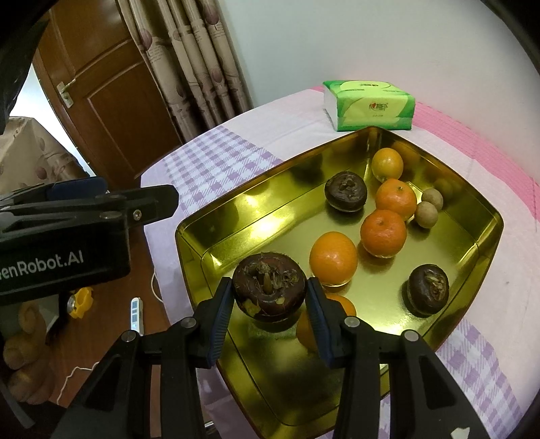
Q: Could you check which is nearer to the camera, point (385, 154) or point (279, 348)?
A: That would be point (279, 348).
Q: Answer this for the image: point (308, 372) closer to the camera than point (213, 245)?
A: yes
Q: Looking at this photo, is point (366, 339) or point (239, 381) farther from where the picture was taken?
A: Point (239, 381), it's more distant.
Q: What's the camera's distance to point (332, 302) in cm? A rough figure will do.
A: Point (332, 302) sits about 9 cm away.
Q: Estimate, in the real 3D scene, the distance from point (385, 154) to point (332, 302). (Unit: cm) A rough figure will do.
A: It's about 17 cm.
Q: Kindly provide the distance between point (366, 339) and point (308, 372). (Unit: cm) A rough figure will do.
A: I get 8 cm.
